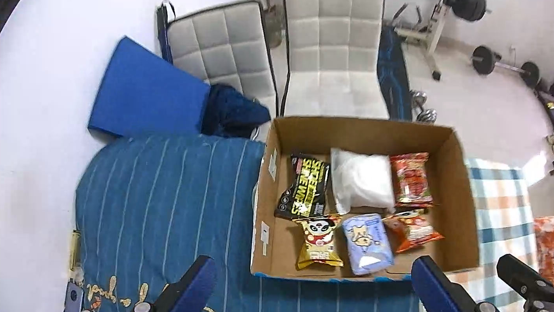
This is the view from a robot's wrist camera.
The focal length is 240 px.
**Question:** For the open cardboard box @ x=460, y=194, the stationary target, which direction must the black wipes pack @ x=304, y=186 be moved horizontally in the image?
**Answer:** right

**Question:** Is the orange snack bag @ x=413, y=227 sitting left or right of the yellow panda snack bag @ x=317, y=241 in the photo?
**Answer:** right

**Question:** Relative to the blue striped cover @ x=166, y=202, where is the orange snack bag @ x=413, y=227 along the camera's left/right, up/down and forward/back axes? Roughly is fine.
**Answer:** 46 centimetres right, then 3 centimetres down, then 6 centimetres back

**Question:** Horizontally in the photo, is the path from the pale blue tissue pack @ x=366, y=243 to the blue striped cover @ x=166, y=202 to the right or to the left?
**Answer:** left

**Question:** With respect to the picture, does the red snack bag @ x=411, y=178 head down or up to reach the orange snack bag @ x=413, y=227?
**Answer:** down

